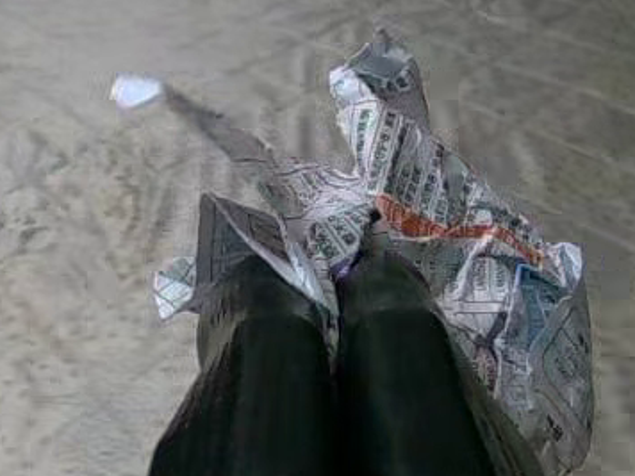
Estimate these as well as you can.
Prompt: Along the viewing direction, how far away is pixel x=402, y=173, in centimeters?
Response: about 12 cm

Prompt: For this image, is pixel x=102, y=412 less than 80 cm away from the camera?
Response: yes

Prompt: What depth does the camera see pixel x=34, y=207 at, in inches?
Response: about 27 in

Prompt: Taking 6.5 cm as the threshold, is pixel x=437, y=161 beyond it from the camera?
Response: yes

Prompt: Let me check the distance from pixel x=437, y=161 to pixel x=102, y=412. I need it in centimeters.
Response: about 44 cm

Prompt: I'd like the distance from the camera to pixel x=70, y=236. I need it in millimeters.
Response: about 643 mm

